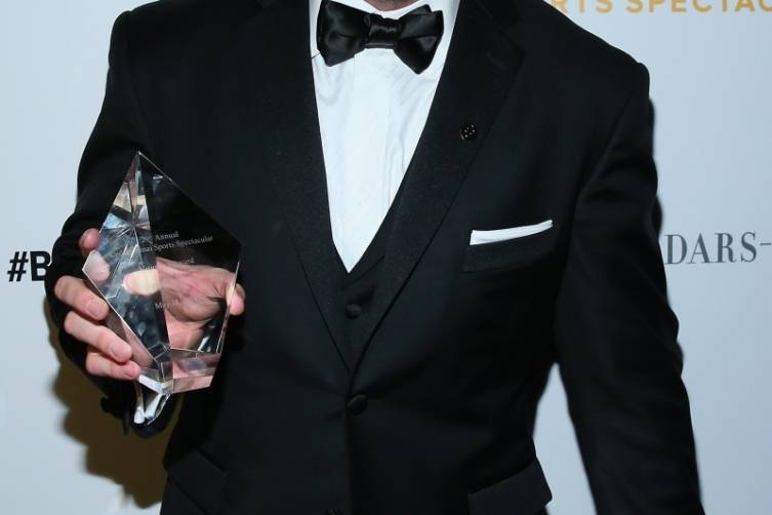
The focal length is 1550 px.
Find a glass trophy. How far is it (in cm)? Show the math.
Location: (165, 280)
Endpoints: (138, 153), (188, 389)
Size in pixels = sqrt((188 - 138)**2 + (389 - 153)**2) = 241 px
Actual size ~ 21.6 cm
Depth = focal length * actual size / size in pixels = 1550 * 21.6 / 241 = 138.9 cm
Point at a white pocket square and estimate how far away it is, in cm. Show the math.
Location: (508, 233)
Endpoints: (470, 239), (552, 225)
Size in pixels = sqrt((552 - 470)**2 + (239 - 225)**2) = 83 px
Actual size ~ 8.4 cm
Depth = focal length * actual size / size in pixels = 1550 * 8.4 / 83 = 156.9 cm
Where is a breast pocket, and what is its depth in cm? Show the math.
Location: (511, 247)
Endpoints: (463, 260), (557, 235)
Size in pixels = sqrt((557 - 463)**2 + (260 - 235)**2) = 97 px
Actual size ~ 9.8 cm
Depth = focal length * actual size / size in pixels = 1550 * 9.8 / 97 = 156.6 cm
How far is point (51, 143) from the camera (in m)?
1.866
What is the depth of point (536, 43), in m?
1.613
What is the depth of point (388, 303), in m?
1.513
